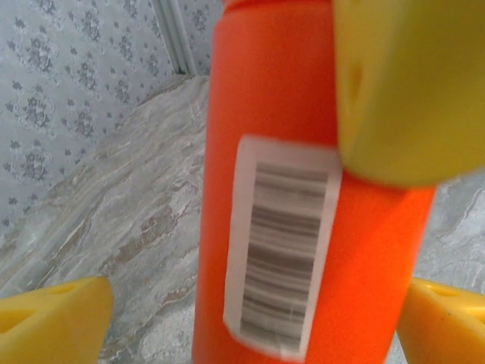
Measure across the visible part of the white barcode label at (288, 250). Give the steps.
Physical size ≈ 1.8 cm
Endpoints: (229, 242), (325, 256)
Size in pixels = sqrt((325 - 229)^2 + (256 - 242)^2) = 97 px
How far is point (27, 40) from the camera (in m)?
0.44
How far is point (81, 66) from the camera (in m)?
0.52
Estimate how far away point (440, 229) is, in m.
0.34
